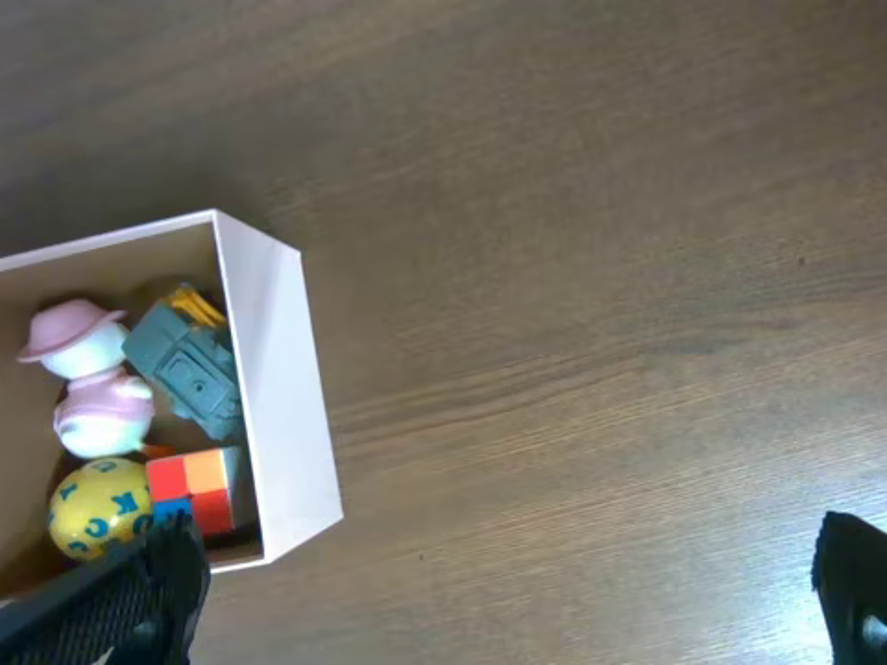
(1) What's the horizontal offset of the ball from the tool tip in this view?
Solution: Lining my fingers up with the ball takes a sideways move of 237 millimeters to the left.
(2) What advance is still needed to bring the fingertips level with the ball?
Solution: Ignoring sideways offset, the ball is ahead of the fingertips along the gripper's axis by 205 millimeters.
